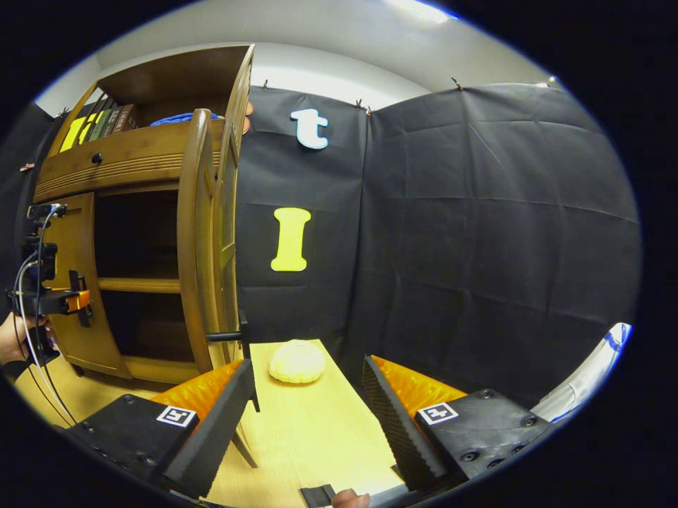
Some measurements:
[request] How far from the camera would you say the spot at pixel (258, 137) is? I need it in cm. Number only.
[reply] 87.3
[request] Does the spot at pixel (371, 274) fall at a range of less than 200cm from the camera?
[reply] yes
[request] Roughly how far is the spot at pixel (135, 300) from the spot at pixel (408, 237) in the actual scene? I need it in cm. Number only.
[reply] 113.8
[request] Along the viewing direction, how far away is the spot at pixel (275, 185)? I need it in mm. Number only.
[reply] 937
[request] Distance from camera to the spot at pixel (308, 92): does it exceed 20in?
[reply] yes
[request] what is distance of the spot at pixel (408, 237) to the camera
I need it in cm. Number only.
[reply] 91.3
